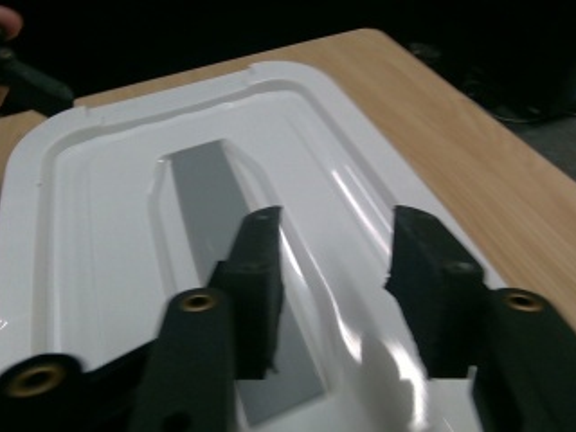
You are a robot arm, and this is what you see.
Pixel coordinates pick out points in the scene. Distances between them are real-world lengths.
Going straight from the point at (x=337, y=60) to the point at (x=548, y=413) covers 51.1cm.
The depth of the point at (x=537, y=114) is 129.7cm.
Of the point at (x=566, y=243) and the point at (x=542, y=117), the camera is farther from the point at (x=542, y=117).
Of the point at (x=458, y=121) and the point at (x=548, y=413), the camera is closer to the point at (x=548, y=413).
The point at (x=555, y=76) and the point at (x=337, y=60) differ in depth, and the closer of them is the point at (x=337, y=60).
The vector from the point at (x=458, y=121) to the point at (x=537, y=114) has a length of 114.7cm.
